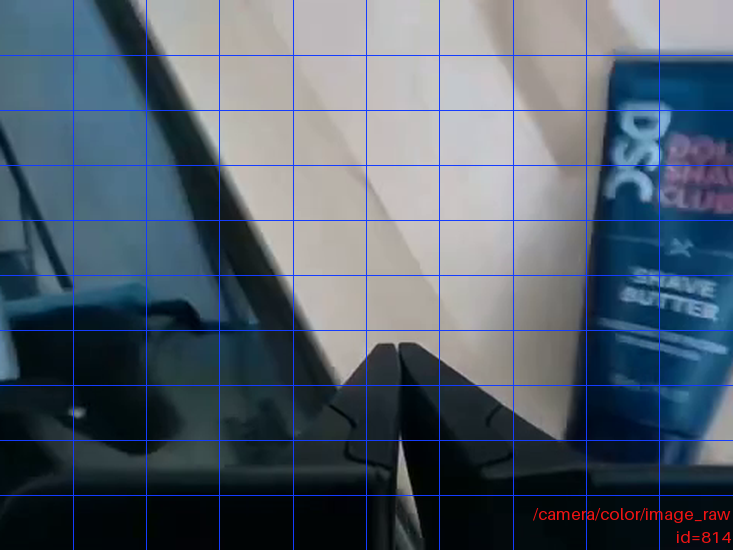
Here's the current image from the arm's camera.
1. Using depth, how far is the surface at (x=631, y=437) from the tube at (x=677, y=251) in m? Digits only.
0.043
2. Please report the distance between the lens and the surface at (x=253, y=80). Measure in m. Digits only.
0.182
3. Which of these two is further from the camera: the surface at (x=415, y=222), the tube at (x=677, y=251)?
surface at (x=415, y=222)
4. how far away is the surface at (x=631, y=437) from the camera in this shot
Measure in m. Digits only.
0.112
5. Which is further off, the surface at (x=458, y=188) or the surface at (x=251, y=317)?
surface at (x=251, y=317)
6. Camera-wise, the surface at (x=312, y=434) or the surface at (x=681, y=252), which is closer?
surface at (x=312, y=434)
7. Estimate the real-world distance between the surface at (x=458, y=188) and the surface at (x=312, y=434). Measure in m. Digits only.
0.103
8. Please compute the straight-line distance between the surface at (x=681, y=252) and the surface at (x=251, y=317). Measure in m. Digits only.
0.143
